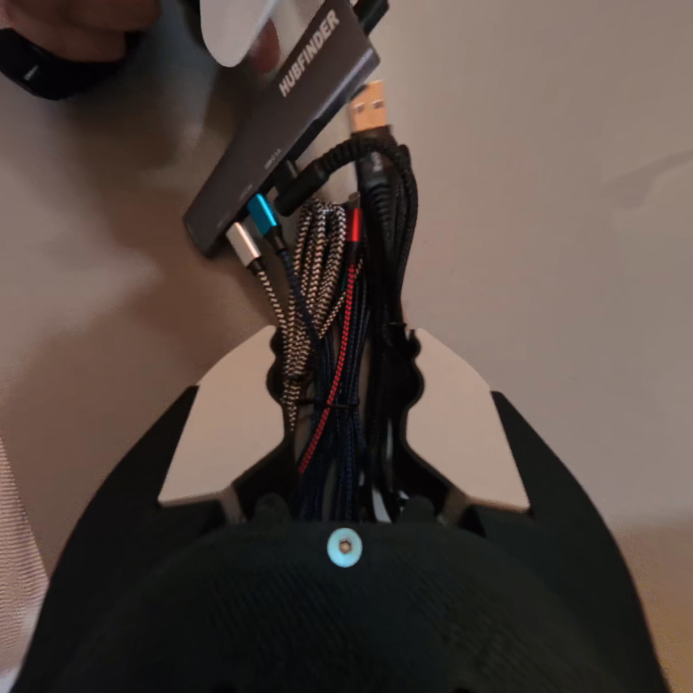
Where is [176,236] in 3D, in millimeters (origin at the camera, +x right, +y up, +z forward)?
(-85, 55, 145)

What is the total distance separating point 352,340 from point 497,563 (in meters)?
0.101

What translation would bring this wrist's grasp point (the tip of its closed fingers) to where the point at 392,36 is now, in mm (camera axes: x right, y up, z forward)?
(25, 156, 8)

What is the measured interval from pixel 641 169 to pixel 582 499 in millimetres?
198

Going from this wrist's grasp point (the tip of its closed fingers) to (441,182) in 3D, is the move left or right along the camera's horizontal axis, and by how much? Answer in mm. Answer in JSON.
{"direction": "right", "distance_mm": 51}

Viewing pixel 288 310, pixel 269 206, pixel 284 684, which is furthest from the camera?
pixel 288 310

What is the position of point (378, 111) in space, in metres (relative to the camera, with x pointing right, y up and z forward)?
(0.014, 0.104, 0.128)

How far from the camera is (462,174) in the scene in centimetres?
15.5

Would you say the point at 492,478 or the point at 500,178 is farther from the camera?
the point at 500,178

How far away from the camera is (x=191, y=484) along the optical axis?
64 millimetres

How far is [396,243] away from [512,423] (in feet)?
0.277

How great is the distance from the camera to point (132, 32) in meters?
0.135

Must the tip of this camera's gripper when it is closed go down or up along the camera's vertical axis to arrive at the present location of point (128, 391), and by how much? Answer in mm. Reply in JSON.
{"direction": "down", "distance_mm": 29}

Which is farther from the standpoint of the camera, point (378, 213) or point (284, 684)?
point (378, 213)

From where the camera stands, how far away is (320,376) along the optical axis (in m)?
0.140

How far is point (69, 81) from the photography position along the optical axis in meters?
0.131

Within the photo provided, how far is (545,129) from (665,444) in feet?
0.603

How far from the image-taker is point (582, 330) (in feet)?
0.517

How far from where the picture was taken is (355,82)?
9.1cm

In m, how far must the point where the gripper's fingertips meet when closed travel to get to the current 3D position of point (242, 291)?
0.056

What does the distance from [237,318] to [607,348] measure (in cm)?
19.8

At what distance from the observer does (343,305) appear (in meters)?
0.139

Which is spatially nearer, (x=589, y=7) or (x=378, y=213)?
(x=378, y=213)

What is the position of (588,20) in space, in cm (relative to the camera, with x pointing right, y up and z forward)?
(13.3, 17.9, 16.0)

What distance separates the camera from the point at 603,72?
0.160m

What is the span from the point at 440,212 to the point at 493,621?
16.0cm

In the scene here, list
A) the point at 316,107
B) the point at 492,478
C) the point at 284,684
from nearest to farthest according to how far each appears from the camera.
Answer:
the point at 284,684
the point at 492,478
the point at 316,107
